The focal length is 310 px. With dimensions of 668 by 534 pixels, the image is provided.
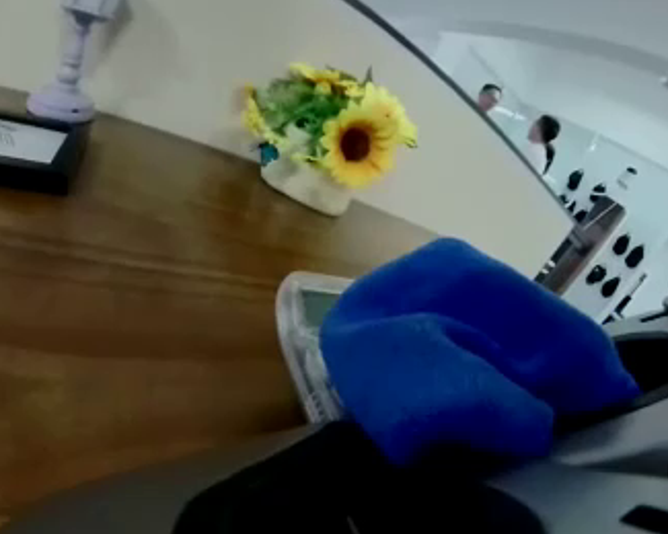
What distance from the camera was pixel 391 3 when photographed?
10.009ft

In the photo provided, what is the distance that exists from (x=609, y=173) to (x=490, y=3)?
2291mm

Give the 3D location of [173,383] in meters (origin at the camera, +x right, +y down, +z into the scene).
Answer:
(-0.068, 0.049, 0.119)

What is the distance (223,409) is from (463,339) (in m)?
0.100

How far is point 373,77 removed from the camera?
0.428m

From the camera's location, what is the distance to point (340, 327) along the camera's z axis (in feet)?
0.347

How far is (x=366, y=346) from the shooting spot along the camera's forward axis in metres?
0.092

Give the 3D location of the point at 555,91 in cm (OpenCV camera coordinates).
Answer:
(273.2, -220.4, 303.9)

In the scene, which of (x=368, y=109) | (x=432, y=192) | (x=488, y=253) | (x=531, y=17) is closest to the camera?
(x=368, y=109)

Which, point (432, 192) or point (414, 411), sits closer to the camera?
point (414, 411)

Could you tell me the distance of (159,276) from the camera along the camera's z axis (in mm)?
164

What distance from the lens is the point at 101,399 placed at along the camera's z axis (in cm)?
9.6

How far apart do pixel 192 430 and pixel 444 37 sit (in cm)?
386.2

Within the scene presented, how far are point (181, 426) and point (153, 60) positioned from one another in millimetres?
405

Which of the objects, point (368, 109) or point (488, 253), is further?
point (488, 253)

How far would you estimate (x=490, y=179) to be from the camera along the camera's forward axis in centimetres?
67.0

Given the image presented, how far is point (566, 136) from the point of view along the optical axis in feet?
10.364

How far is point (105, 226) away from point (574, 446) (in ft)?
0.809

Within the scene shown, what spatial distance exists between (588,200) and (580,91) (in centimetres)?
130.9

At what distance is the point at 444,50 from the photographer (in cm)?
285.5

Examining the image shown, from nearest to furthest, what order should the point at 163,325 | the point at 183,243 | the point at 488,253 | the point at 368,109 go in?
the point at 163,325, the point at 183,243, the point at 368,109, the point at 488,253

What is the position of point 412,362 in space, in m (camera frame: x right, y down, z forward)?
(0.021, 0.026, 0.082)
